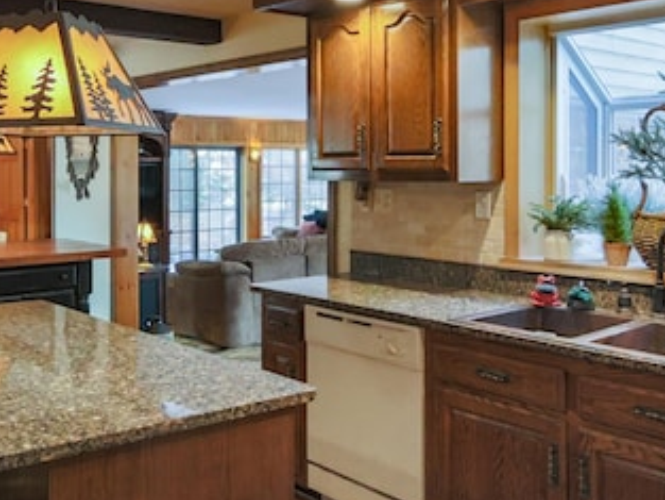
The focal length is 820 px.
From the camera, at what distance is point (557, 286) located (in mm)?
3318

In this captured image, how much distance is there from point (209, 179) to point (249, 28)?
7.28 meters

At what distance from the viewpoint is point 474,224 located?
363cm

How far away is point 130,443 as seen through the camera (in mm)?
1700

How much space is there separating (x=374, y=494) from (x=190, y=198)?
8882 millimetres

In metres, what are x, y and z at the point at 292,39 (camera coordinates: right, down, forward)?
(-0.22, -1.15, 4.42)

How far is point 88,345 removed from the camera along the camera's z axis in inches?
96.2

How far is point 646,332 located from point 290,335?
1.40m

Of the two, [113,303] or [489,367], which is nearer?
[489,367]

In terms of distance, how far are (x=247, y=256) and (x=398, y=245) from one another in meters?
3.53

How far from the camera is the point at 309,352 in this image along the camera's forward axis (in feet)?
11.4

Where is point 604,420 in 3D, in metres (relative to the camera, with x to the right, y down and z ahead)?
(0.78, 0.49, 2.54)

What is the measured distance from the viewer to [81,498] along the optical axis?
165 centimetres

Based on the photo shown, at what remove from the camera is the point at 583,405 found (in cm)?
259

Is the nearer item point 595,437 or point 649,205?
point 595,437

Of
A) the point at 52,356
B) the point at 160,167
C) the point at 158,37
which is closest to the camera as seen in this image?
the point at 52,356

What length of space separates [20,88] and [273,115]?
10.1 metres

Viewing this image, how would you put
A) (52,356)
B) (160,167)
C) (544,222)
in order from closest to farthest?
1. (52,356)
2. (544,222)
3. (160,167)

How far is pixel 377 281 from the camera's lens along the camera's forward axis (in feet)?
12.7

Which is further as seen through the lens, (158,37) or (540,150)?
(158,37)

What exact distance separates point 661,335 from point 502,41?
4.28 ft

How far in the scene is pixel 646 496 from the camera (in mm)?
2460

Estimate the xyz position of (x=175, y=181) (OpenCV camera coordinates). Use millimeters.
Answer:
(-2242, -967, 11472)
